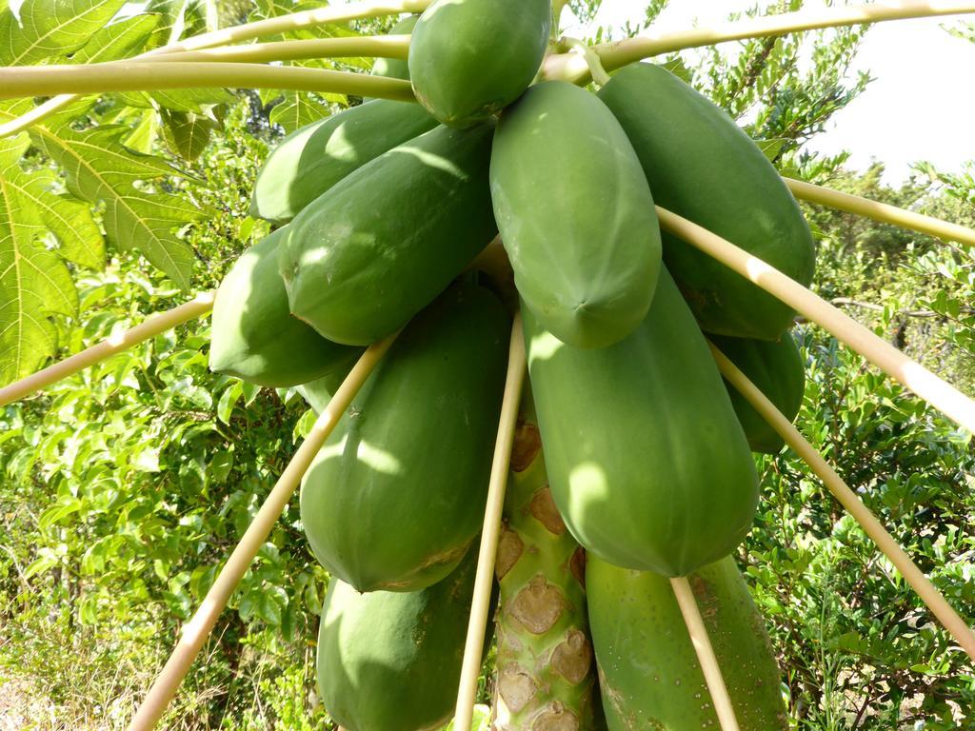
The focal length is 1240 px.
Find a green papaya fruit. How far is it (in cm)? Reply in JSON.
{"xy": [412, 451], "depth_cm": 85.8}
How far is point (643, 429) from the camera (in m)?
0.770
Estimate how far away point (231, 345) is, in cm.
89.1
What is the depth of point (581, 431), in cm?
78.0
